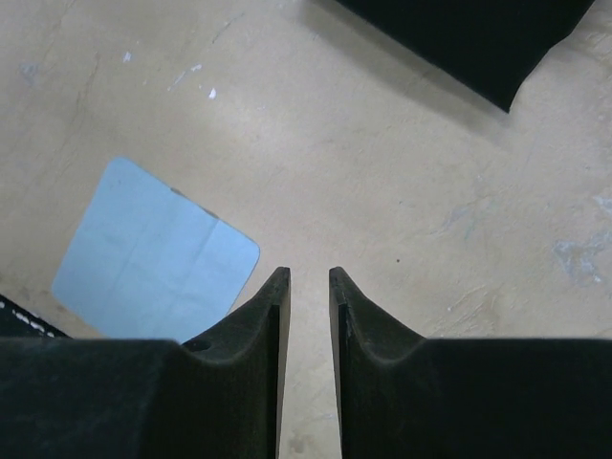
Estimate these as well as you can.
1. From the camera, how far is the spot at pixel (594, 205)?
Its depth is about 23.6 cm.
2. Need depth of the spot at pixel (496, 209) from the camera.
Close to 24.6 cm.
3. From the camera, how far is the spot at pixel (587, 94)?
Approximately 22.9 cm.
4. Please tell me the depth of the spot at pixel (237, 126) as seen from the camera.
Close to 26.6 cm.
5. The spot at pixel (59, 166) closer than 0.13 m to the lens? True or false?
False
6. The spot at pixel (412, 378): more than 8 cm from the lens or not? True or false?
False
